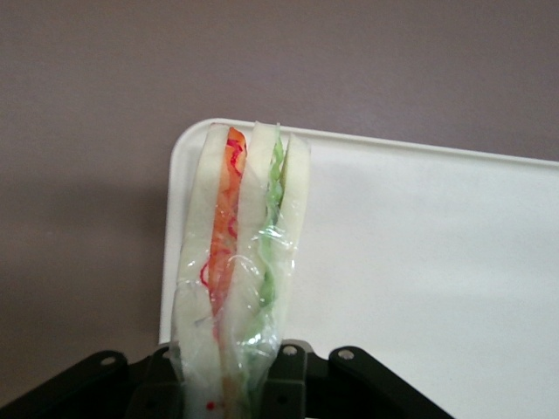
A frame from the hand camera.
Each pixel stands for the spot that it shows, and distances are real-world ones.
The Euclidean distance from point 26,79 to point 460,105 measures 32.0 cm.
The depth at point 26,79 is 23.9 cm.
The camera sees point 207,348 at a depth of 11.4 cm.
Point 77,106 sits 24.4 cm from the camera.
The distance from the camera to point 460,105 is 26.1 cm.
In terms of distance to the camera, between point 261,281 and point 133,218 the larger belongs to point 133,218.
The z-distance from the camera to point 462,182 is 26.8 cm.
